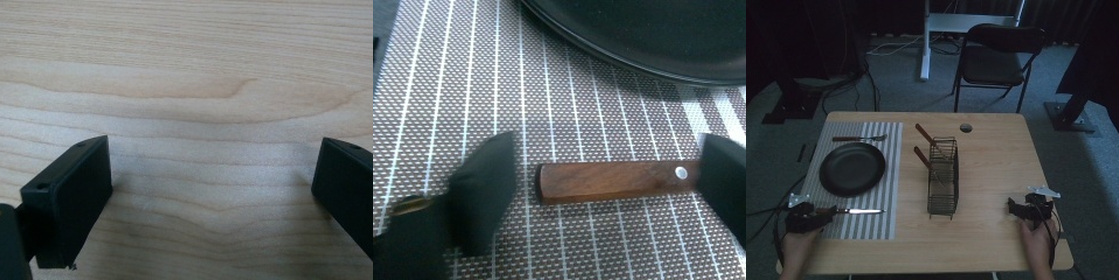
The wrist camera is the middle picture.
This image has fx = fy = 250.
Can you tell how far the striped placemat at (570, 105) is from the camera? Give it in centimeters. roughly 12.8cm
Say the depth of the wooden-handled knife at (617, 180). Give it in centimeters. roughly 10.1cm
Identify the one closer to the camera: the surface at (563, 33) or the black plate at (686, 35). the surface at (563, 33)
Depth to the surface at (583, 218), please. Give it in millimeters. roughly 103mm
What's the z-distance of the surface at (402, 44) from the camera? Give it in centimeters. roughly 13.3cm
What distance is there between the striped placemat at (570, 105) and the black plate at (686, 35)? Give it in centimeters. roughly 9.3cm
